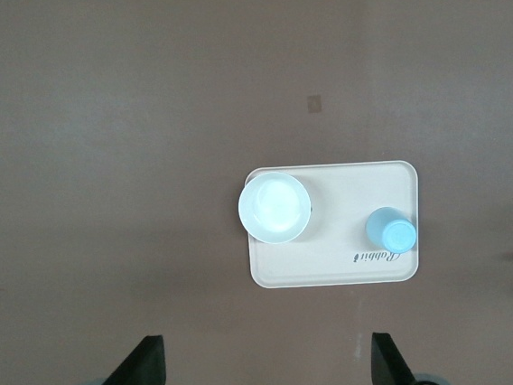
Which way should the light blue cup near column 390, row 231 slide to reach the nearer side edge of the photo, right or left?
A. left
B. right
B
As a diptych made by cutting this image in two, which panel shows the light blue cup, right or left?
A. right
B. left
A
